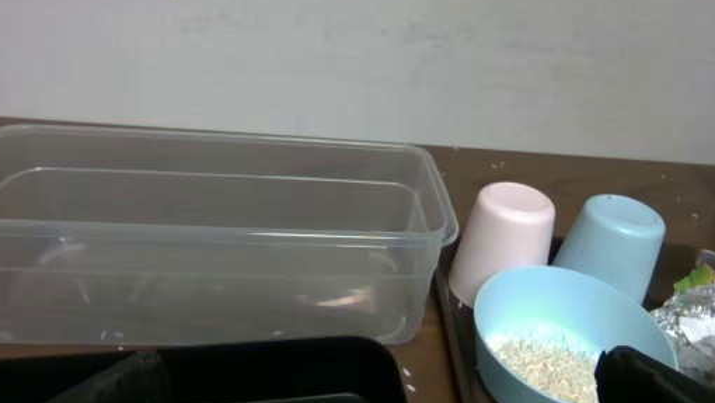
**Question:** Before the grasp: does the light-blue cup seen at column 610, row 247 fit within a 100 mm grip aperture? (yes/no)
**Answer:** Yes.

